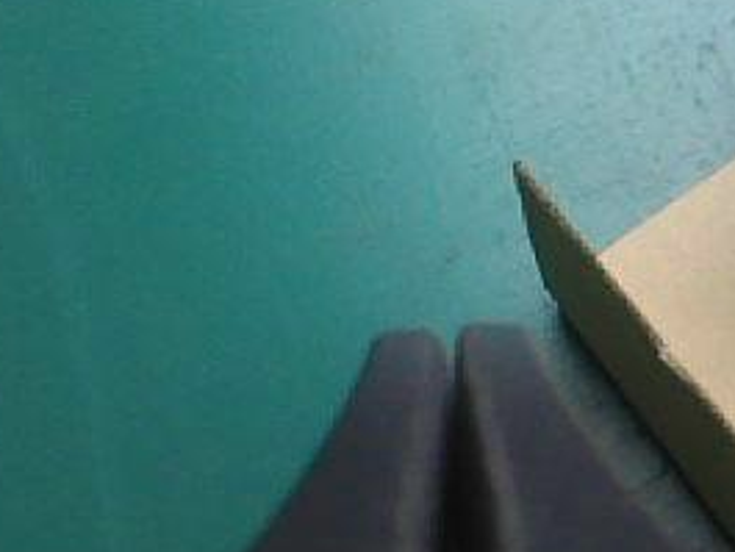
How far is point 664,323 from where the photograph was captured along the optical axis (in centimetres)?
41.7

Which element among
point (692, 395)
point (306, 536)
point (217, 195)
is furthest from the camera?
point (217, 195)

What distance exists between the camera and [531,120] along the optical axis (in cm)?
45.0

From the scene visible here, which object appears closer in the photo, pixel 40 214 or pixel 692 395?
pixel 692 395

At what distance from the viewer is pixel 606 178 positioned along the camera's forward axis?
437mm

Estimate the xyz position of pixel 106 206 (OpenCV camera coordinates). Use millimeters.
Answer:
(-89, -24, 478)

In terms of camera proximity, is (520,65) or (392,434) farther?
(520,65)

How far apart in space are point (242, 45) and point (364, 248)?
3.65 inches

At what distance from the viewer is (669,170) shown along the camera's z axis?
17.03 inches

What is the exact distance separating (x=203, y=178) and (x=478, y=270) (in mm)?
103

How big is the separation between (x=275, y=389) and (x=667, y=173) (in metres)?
0.141

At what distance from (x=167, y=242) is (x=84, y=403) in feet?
0.188

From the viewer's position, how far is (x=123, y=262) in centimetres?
47.0

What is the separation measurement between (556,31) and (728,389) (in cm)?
13.3

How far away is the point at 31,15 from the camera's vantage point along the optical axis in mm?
513

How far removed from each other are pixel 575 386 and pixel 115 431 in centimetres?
14.6

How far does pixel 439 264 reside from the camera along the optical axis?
44.2 cm

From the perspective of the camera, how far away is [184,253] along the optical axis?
466 millimetres

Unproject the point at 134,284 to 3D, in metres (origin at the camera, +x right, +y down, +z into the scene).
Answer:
(-0.077, 0.002, 0.466)

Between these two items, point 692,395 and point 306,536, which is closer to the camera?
point 306,536

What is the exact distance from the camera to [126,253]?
471 millimetres

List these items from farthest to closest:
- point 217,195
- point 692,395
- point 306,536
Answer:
point 217,195
point 692,395
point 306,536

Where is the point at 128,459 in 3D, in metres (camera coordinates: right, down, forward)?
(-0.074, 0.056, 0.447)
